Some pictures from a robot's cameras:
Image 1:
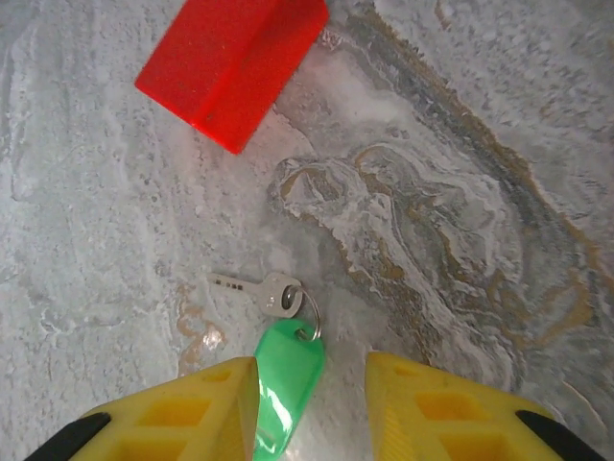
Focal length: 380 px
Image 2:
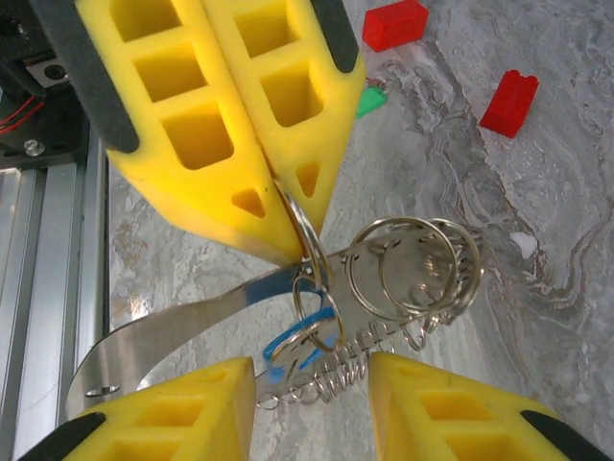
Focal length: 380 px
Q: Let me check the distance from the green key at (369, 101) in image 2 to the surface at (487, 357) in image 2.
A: 234 mm
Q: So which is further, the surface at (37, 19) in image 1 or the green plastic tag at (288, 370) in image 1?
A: the surface at (37, 19) in image 1
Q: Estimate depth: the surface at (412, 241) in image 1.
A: 115 mm
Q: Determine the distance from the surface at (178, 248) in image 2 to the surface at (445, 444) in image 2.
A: 236 mm
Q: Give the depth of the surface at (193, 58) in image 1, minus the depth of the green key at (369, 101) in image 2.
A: -232 mm
